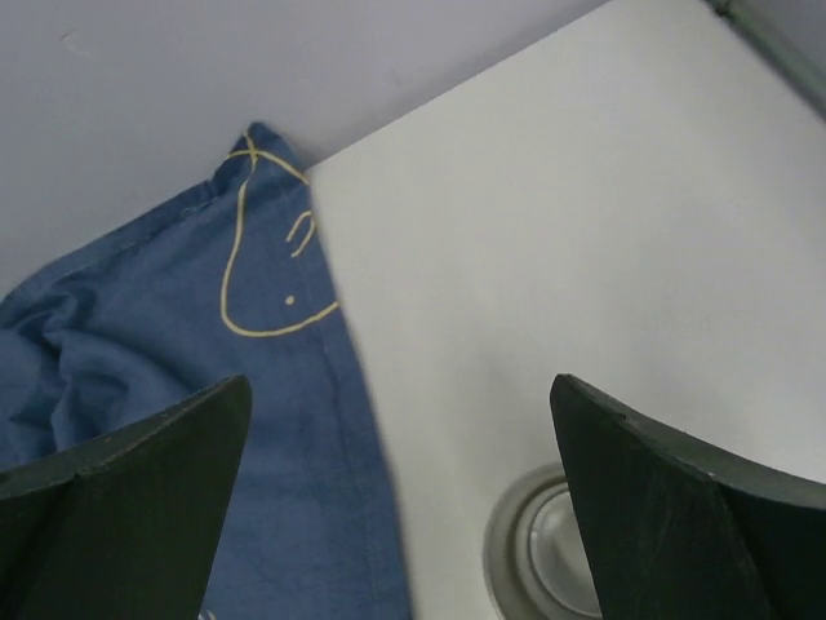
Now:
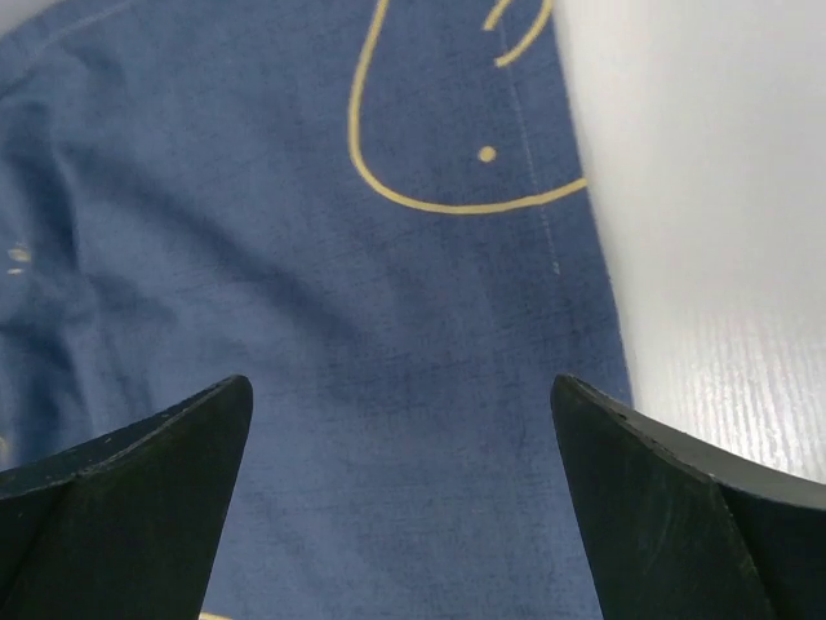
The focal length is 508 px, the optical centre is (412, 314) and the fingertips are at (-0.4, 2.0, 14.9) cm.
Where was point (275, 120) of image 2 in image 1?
[180, 304]
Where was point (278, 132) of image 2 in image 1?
[181, 310]
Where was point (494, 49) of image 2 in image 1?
[291, 249]
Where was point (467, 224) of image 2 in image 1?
[282, 338]
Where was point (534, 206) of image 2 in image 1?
[314, 321]
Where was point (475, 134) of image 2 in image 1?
[284, 291]
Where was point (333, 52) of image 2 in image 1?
[213, 265]
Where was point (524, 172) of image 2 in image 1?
[308, 305]
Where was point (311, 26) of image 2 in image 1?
[201, 254]
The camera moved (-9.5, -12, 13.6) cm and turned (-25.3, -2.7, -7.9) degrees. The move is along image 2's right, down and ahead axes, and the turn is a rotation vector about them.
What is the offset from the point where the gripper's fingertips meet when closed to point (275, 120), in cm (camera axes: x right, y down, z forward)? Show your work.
In image 1: (180, 304)
Lens distortion: small
Corrected for the turn = (180, 304) rotated by (25.3, 2.7, 7.9) degrees = (201, 29)
Shift in y = 29 - 120 = -91 px
Pixels from centre = 29 - 314 = -285 px
Depth = (focal length * move down - pixels from centre * move ahead) / shift = (508 * (-12) - (-285) * 13.6) / (-91) = (-6096 - (-3876)) / (-91) = -2220 / (-91) = 24.4 cm
Right of the camera = (x - centre x) * depth / focal length = (275 - 412) * 24.4 / 508 = -6.6 cm
Down from the camera = (y - centre y) * depth / focal length = (120 - 314) * 24.4 / 508 = -9.3 cm
From the fingertips = (right, down, depth) - fingertips = (-6.6, -9.3, 24.4) - (-0.4, 2.0, 14.9) = (-6.2, -11.3, 9.5) cm
Between the fingers? no
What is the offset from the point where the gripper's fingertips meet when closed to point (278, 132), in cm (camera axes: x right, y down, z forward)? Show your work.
In image 1: (181, 310)
Lens distortion: small
Corrected for the turn = (181, 310) rotated by (25.3, 2.7, 7.9) degrees = (203, 37)
Shift in y = 37 - 132 = -95 px
Pixels from centre = 37 - 314 = -277 px
Depth = (focal length * move down - pixels from centre * move ahead) / shift = (508 * (-12) - (-277) * 13.6) / (-95) = (-6096 - (-3767.2)) / (-95) = -2328.8 / (-95) = 24.5 cm
Right of the camera = (x - centre x) * depth / focal length = (278 - 412) * 24.5 / 508 = -6.5 cm
Down from the camera = (y - centre y) * depth / focal length = (132 - 314) * 24.5 / 508 = -8.8 cm
From the fingertips = (right, down, depth) - fingertips = (-6.5, -8.8, 24.5) - (-0.4, 2.0, 14.9) = (-6.1, -10.8, 9.6) cm
Between the fingers? no
